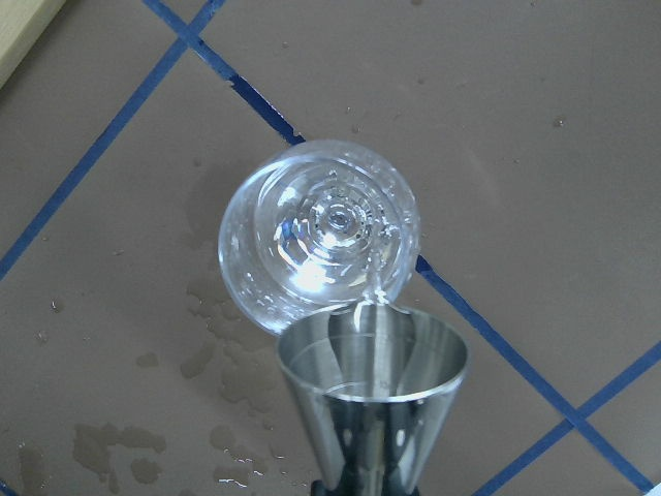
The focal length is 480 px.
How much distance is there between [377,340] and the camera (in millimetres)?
199

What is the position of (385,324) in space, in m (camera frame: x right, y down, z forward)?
(0.023, 0.031, 0.199)

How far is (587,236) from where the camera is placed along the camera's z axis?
0.332 meters

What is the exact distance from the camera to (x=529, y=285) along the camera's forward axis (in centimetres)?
34.2

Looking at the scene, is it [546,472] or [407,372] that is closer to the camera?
[407,372]

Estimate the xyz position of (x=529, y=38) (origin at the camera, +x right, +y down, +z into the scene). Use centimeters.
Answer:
(13.1, -14.0, 31.6)

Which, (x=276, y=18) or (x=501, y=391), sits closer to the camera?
(x=276, y=18)

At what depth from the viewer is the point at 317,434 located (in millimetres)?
164

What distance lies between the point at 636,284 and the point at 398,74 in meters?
0.220

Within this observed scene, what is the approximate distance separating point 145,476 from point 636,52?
48.7 centimetres

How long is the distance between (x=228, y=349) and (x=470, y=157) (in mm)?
231

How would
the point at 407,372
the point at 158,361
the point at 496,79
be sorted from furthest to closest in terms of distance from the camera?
the point at 158,361
the point at 496,79
the point at 407,372

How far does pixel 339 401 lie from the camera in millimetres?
154

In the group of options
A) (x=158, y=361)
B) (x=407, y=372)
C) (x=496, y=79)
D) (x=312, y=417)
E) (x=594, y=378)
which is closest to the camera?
(x=312, y=417)

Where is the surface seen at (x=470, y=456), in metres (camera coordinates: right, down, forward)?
(0.107, 0.157, 0.367)

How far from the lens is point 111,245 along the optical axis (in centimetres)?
37.3

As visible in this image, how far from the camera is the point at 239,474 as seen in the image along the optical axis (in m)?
0.393

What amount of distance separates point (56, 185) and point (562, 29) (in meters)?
0.379

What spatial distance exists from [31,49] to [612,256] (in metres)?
0.445

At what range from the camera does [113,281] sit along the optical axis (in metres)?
0.378

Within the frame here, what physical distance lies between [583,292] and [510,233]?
0.067 m

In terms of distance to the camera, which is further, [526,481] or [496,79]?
[526,481]

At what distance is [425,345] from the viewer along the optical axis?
19.0 cm
